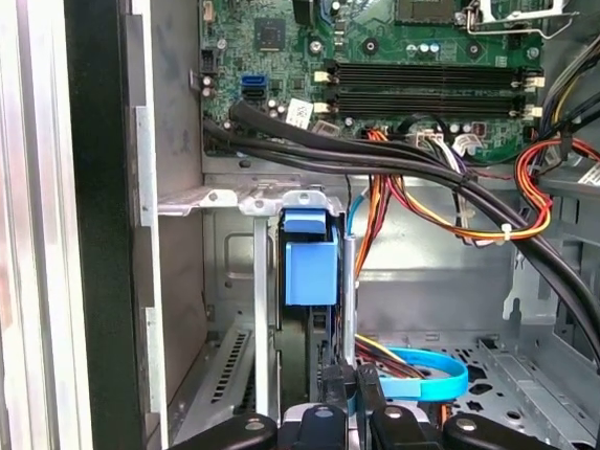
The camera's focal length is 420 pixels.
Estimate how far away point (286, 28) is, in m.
0.29
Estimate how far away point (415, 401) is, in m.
0.16
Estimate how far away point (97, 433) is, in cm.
16.1
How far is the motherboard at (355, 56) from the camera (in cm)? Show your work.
Physical size ≈ 24.3 cm
Opposite edges: (201, 56), (540, 56)
Apparent size = 540 - 201 = 339 px
Depth = focal length · physical size / apparent size = 420 · 24.3 / 339 = 30.1 cm
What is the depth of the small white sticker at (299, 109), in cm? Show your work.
Physical size ≈ 1.5 cm
Opposite edges: (295, 126), (302, 101)
Apparent size = √((302 - 295)² + (126 - 101)²) = 26 px
Depth = focal length · physical size / apparent size = 420 · 1.5 / 26 = 24.2 cm
